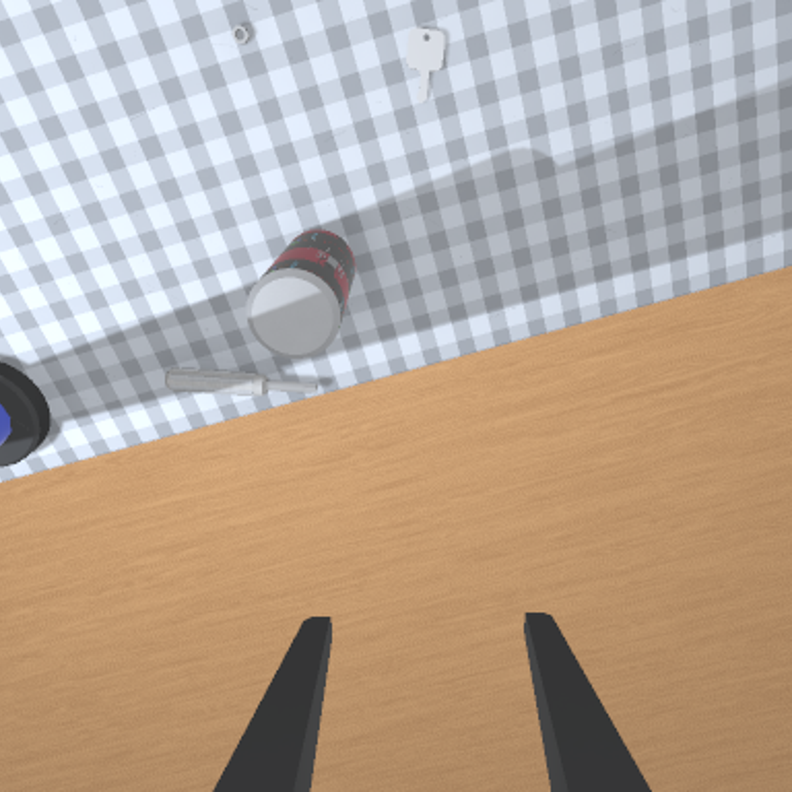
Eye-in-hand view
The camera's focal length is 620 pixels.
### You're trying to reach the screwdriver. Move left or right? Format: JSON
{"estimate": "left"}

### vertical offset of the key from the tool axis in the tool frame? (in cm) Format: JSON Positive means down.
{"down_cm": -9.8}

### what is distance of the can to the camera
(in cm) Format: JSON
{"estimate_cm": 34.2}

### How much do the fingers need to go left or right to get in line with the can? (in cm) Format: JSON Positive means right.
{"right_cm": -6.7}

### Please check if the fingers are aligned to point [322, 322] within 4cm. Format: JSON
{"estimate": false}

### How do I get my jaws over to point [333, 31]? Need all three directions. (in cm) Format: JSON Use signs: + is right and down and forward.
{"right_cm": -5.8, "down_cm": -11.3, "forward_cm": 40.2}

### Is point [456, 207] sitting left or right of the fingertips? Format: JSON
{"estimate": "right"}

